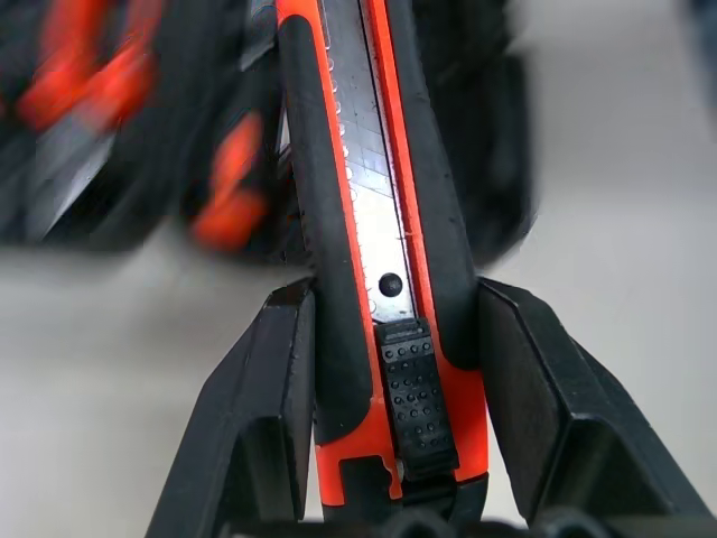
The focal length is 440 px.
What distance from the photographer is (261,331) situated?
0.075 m

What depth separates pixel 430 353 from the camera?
9.1 centimetres

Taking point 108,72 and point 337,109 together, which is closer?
point 337,109

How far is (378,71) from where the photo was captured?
10.5 centimetres

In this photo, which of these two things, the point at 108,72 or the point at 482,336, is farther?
the point at 108,72

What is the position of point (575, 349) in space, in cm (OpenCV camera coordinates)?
(3.3, 1.2, 6.8)

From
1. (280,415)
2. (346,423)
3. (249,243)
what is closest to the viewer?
(280,415)

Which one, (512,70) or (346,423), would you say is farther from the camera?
(512,70)

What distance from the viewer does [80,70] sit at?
0.601 ft

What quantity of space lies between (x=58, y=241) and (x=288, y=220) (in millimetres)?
80

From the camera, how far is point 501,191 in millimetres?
173

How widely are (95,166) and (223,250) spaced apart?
61 mm

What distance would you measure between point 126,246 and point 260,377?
127 mm

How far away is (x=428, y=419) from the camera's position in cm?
8.8

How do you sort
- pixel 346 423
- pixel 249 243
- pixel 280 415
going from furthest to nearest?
1. pixel 249 243
2. pixel 346 423
3. pixel 280 415

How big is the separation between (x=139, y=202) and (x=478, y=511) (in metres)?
0.149

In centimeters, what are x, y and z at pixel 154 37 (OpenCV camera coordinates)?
(-8.7, -10.1, 18.9)

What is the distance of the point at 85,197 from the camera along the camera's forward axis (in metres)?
0.165

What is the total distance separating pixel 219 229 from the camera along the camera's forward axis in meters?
0.163

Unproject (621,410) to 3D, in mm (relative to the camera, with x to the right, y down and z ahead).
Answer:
(37, 19, 61)

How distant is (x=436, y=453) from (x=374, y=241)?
45 mm

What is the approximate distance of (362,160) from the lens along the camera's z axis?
99mm

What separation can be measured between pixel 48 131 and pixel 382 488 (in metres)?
0.183
